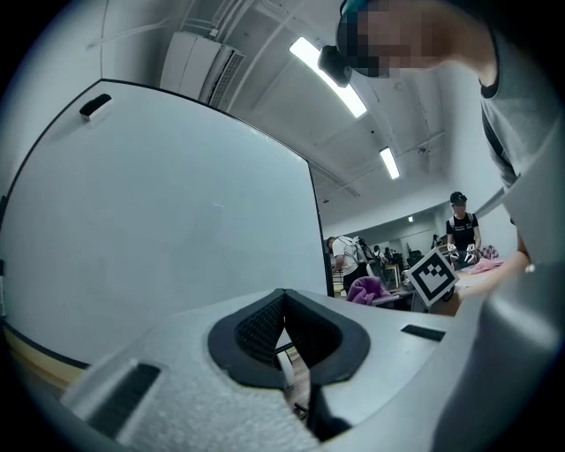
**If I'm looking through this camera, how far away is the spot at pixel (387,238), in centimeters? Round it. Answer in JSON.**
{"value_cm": 403}

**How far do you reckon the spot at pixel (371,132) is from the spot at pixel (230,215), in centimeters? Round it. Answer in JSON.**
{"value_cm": 321}

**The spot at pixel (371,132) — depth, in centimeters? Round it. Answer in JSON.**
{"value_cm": 212}

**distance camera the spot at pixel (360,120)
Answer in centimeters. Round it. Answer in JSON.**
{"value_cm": 190}

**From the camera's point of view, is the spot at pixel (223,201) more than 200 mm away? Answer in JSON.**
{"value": true}

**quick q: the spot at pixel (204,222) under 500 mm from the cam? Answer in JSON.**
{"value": true}

